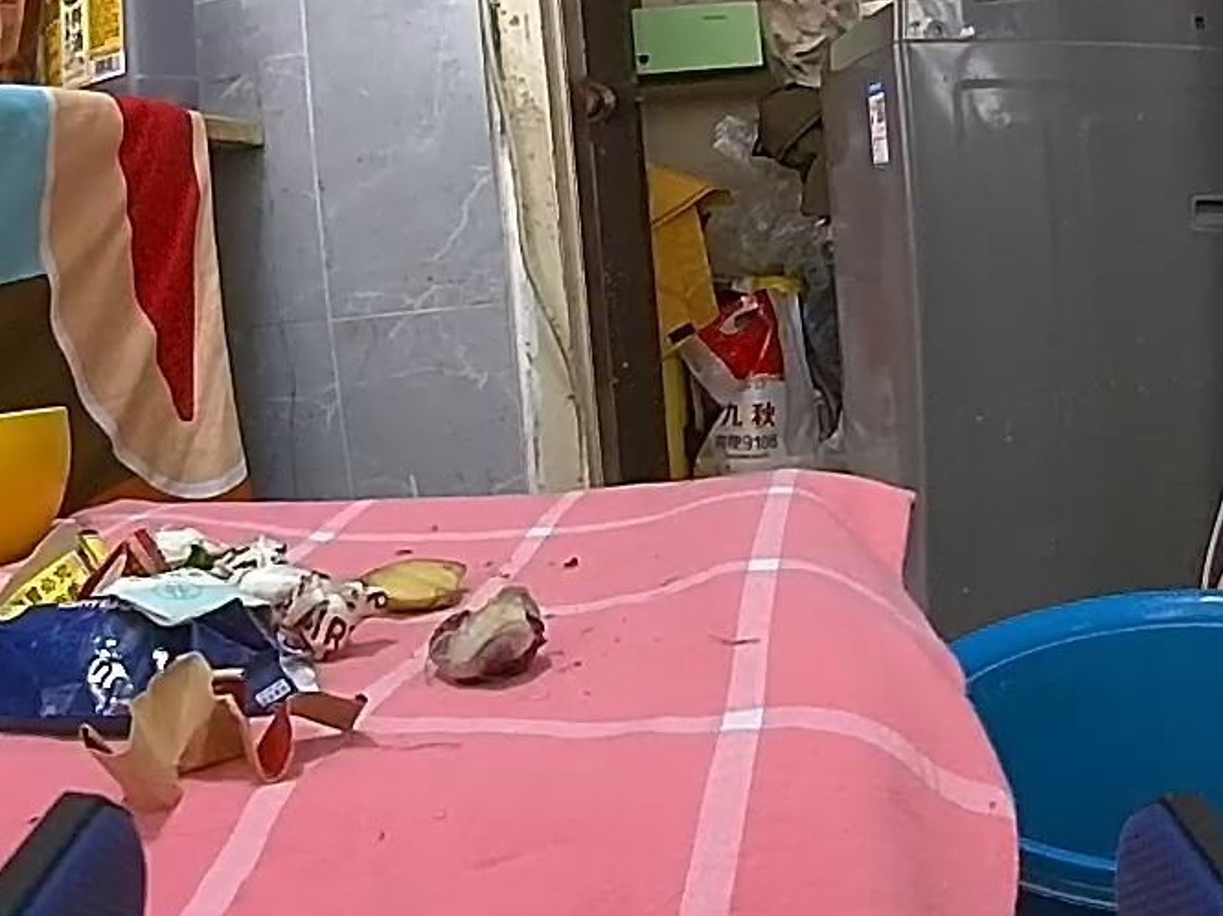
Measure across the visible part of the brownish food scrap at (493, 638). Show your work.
Real size: about 3.5 cm
Endpoints: (438, 678), (540, 606)
Size in the image = sqrt((540 - 438)^2 + (678 - 606)^2) = 125 px
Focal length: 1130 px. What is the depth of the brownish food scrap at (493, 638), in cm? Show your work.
Distance = focal length * real size / size in the image = 1130 * 3.5 / 125 = 31.6 cm
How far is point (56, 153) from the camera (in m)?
0.584
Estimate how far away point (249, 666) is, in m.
0.301
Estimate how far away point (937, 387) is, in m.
1.231
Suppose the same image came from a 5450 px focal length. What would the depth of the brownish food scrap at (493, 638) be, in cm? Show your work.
Distance = focal length * real size / size in the image = 5450 * 3.5 / 125 = 152.6 cm
